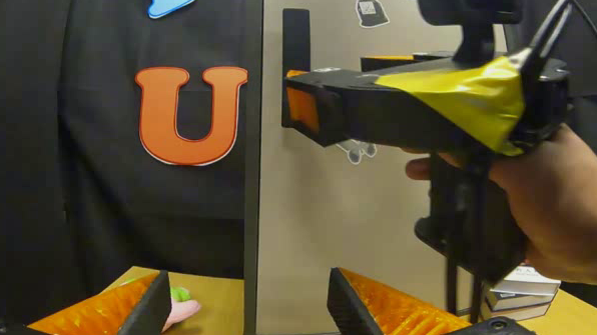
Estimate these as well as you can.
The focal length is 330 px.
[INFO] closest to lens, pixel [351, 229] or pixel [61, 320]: pixel [61, 320]
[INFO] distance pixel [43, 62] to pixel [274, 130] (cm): 68.7
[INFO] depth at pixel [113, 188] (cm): 77.7
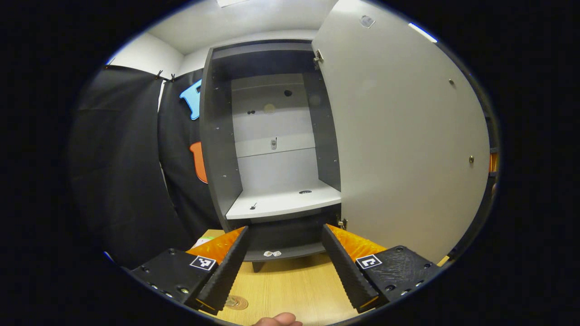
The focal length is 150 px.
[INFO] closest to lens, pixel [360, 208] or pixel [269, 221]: pixel [360, 208]
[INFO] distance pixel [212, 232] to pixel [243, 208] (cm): 60.3
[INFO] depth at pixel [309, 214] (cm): 64.4
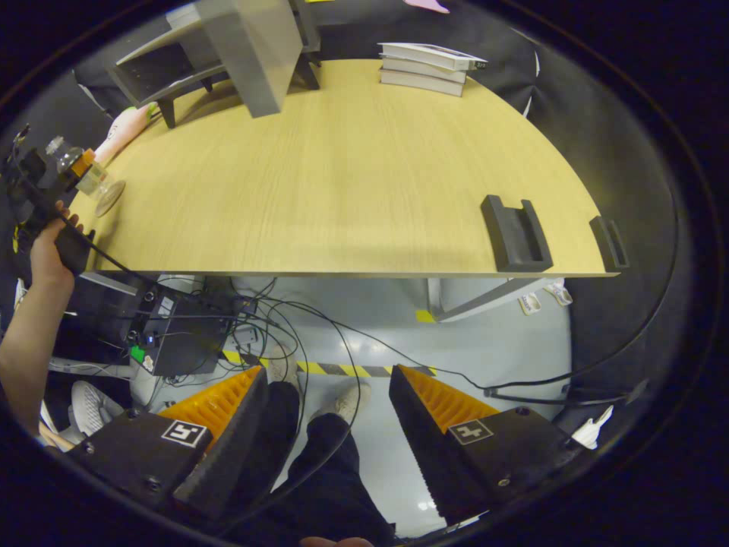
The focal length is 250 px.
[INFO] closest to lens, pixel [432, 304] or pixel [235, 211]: pixel [235, 211]
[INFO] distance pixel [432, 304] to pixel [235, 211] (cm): 83.4
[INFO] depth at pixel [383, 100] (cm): 30.2
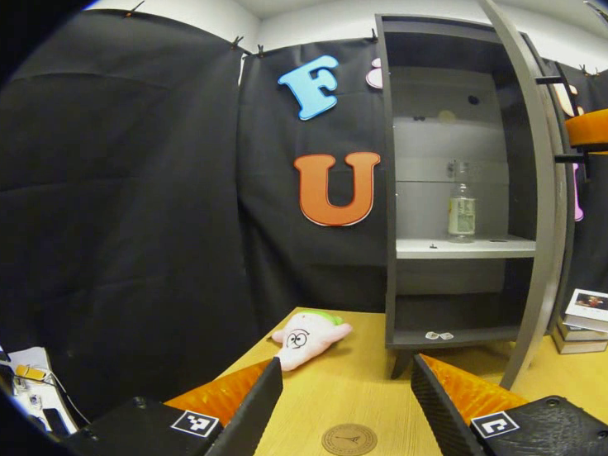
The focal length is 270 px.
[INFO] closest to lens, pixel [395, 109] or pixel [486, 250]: pixel [486, 250]
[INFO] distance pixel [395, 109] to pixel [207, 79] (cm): 66.3
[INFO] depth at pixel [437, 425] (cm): 7.5
